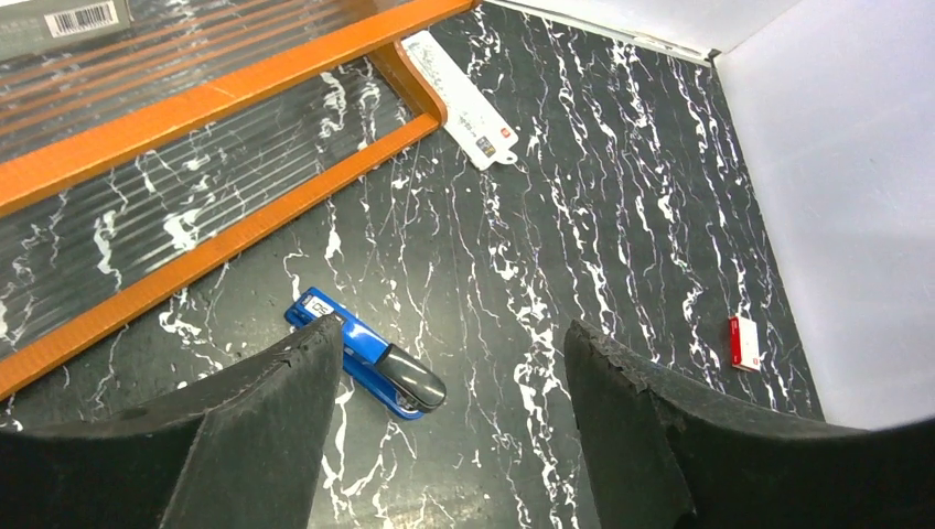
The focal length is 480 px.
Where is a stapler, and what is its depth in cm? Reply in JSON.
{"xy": [380, 366], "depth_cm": 38.2}
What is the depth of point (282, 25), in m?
0.31
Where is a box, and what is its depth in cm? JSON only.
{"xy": [744, 333], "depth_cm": 66.2}
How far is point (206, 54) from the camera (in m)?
0.28
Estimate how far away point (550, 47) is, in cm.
67.3
